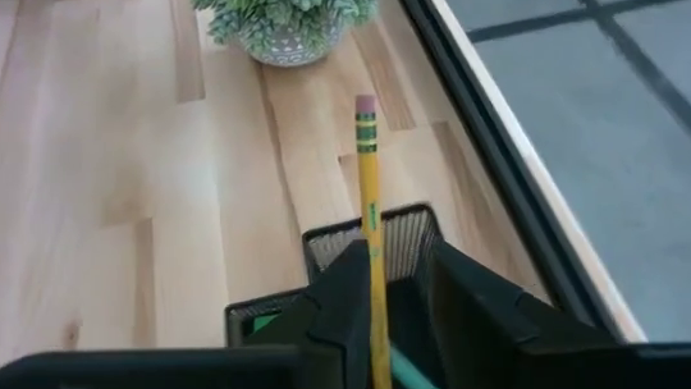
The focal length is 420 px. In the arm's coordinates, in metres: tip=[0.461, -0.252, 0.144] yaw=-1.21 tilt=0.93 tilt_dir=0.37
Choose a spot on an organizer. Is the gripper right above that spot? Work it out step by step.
Organizer: pixel (396, 242)
Going straight down, the gripper lands at: (391, 358)
Offset right in the image ≈ 0.000 m
Offset up in the image ≈ 0.035 m
Image right, in the arm's axes = (cos(yaw), sin(yaw)) = (cos(-1.21), sin(-1.21)) = (0.353, -0.936)
Image up, in the arm's axes = (-sin(yaw), cos(yaw)) = (0.936, 0.353)
Move = offset right · image right + offset up · image up = 0.000 · (0.353, -0.936) + 0.035 · (0.936, 0.353) = (0.033, 0.012) m
Target = tip + move = (0.461, -0.252) + (0.033, 0.012) = (0.494, -0.240) m
Distance to move = √(0.033² + 0.012²) = 0.035 m
Lined up (within 0.02 m)? 0.035 ≥ 0.02, so no
